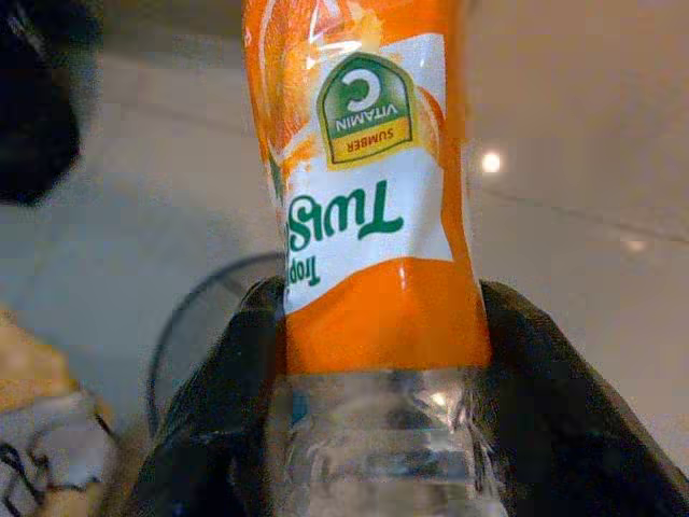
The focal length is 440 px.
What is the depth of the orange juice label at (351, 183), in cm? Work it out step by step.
Physical size ≈ 3.5 cm
Opposite edges: (272, 190), (460, 175)
Size in pixels = √((460 − 272)² + (190 − 175)²) = 189 px
Distance = focal length × physical size / size in pixels = 440 × 3.5 / 189 = 8.1 cm
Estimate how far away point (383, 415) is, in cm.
7.4
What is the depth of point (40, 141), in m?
0.810
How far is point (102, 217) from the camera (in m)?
0.824
